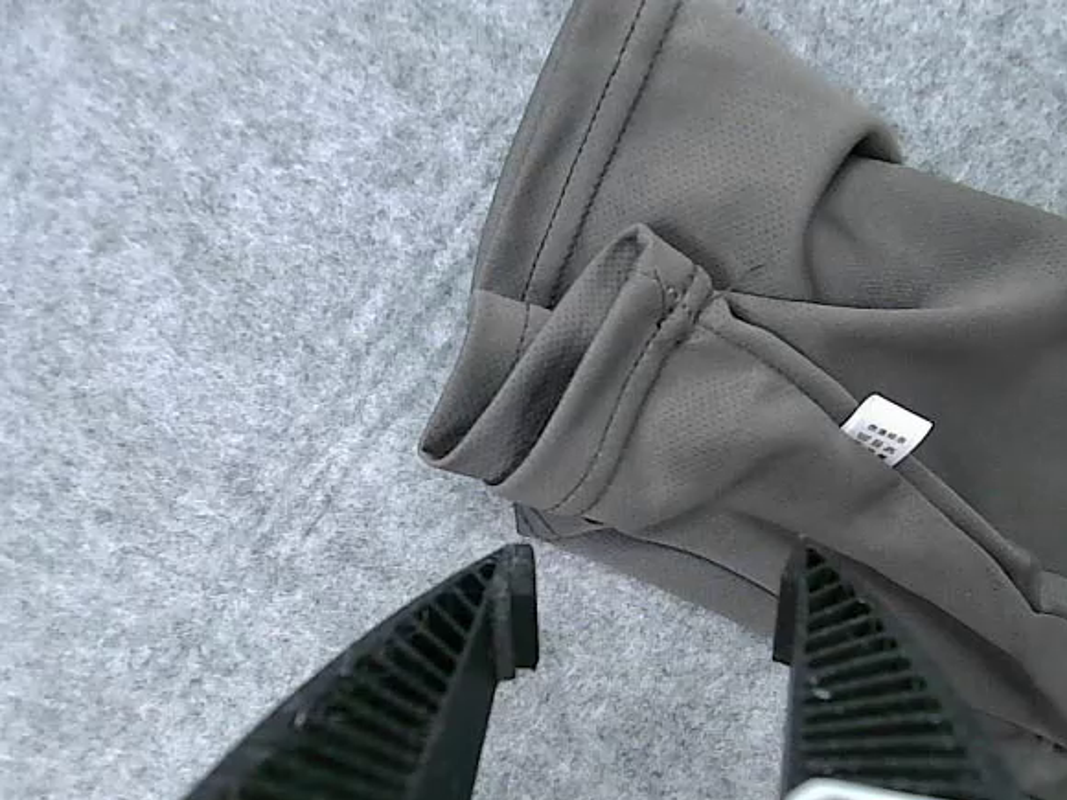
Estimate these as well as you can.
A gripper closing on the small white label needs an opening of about 1.1 centimetres.
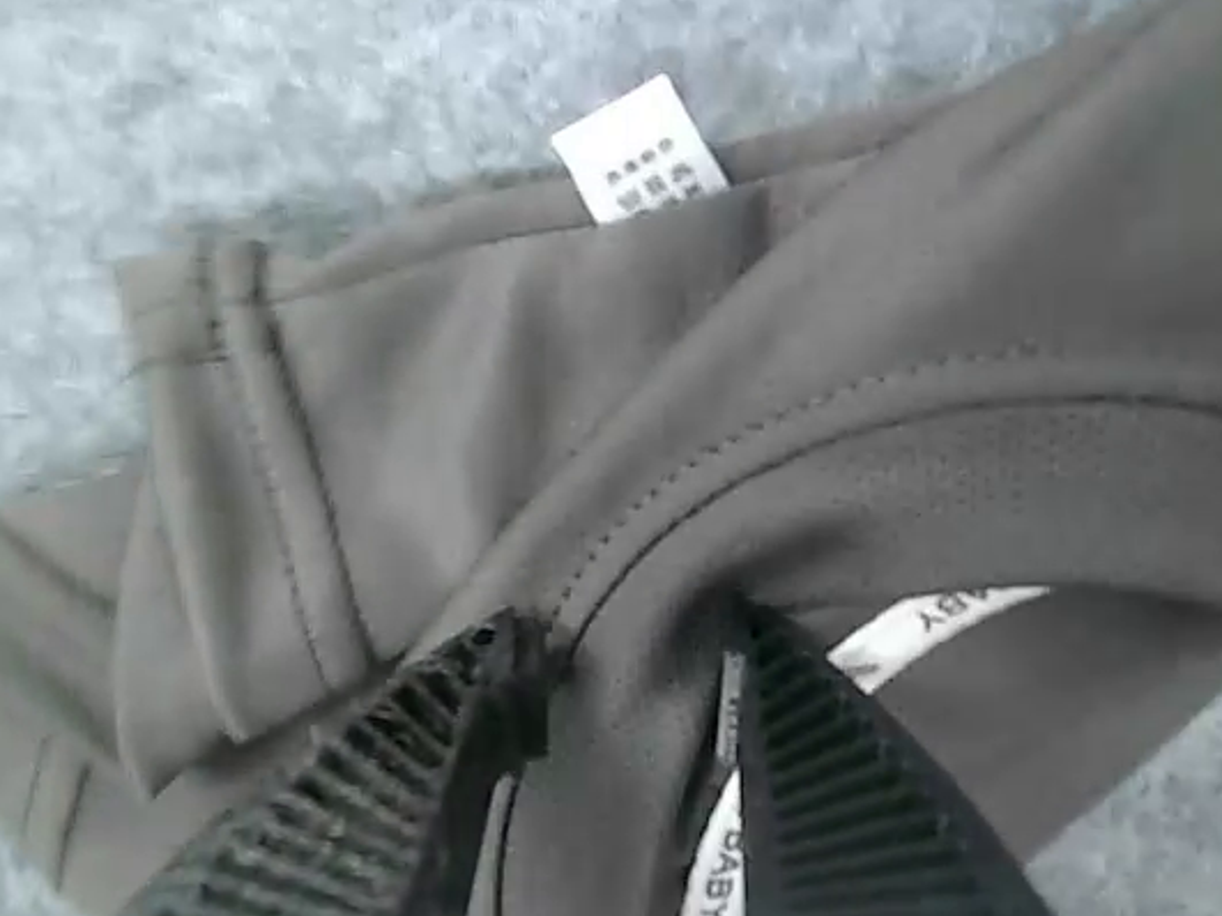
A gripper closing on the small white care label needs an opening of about 1.6 centimetres.
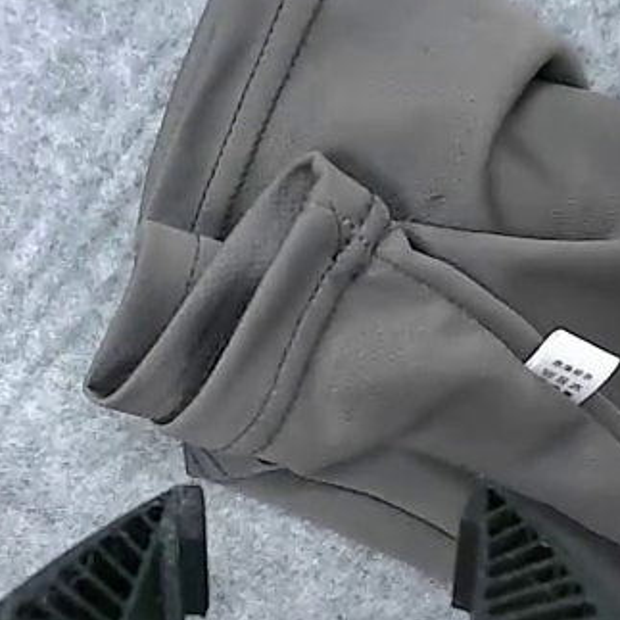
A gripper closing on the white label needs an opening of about 1.1 centimetres.
